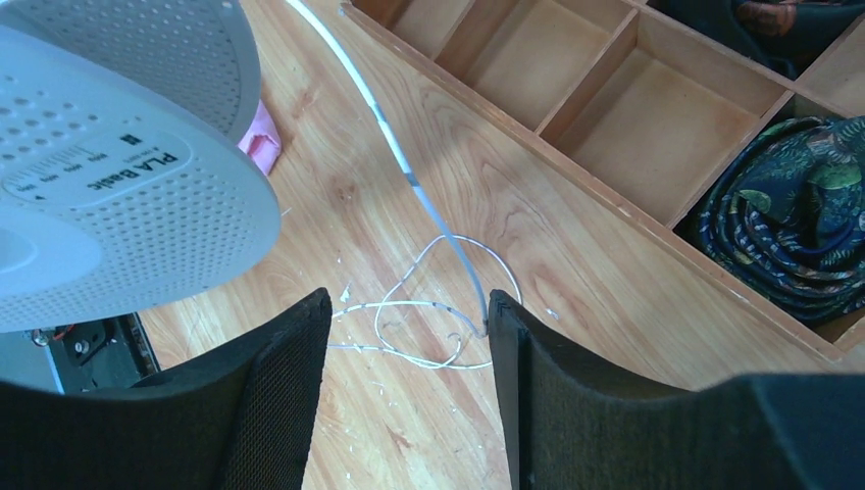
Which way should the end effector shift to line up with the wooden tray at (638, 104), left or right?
right
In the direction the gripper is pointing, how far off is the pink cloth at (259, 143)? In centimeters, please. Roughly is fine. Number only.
22
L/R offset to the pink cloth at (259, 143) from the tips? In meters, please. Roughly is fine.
0.14 to the left
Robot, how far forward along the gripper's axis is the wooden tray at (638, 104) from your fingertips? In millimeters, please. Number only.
155
